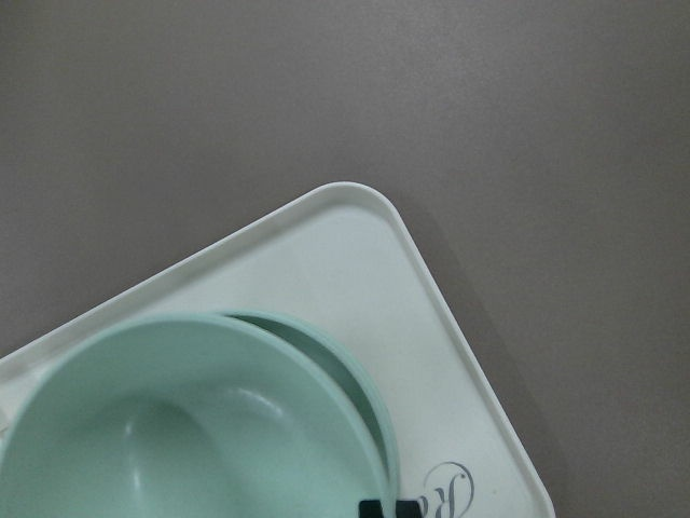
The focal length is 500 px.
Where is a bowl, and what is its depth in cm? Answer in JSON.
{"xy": [176, 416], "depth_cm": 22.3}
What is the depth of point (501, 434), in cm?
25.2
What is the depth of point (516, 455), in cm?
24.6
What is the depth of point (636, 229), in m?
0.256
